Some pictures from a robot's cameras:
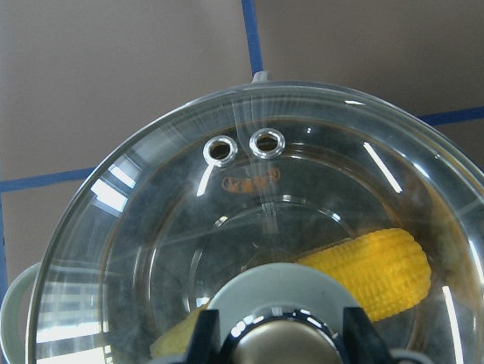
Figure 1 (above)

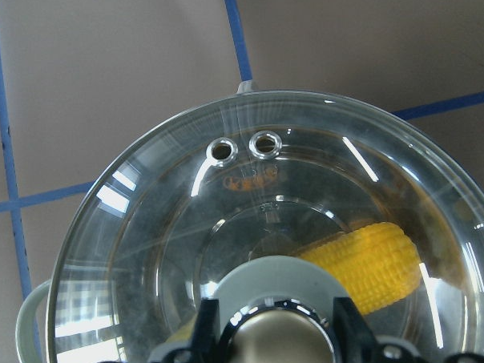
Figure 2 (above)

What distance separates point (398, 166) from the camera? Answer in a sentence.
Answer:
Its depth is about 20.6 centimeters.
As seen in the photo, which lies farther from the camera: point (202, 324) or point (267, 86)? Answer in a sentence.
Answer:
Point (267, 86) is the farther one.
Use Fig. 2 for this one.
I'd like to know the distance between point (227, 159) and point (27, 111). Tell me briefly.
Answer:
Around 24.9 centimeters, point to point.
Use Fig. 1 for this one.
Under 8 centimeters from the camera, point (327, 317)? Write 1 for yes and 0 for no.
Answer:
0
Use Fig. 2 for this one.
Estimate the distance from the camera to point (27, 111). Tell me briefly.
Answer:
Looks like 36.7 centimeters.
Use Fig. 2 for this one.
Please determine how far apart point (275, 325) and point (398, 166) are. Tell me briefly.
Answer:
About 12.1 centimeters.
